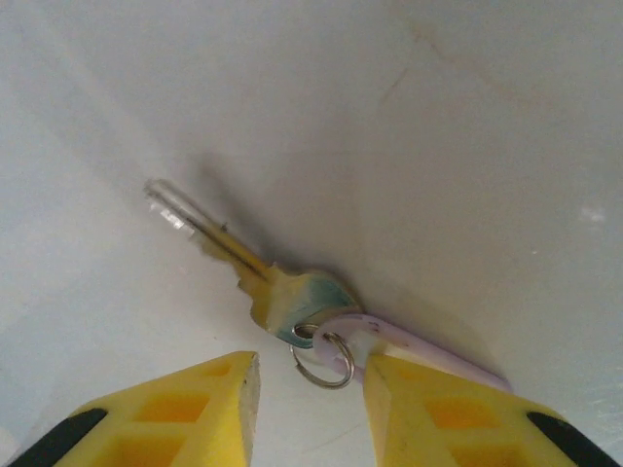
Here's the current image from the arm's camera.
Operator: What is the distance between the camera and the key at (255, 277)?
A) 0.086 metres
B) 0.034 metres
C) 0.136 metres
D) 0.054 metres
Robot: A) 0.086 metres
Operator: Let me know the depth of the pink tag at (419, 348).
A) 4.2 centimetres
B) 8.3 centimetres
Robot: B) 8.3 centimetres
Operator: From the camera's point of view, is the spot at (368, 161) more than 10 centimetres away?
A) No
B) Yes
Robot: A) No
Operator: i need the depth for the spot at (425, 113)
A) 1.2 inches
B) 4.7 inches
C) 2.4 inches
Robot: C) 2.4 inches
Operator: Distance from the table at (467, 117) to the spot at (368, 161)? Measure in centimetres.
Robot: 1.7 centimetres
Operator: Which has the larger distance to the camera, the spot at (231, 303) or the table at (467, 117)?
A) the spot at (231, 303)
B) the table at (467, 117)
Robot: A) the spot at (231, 303)
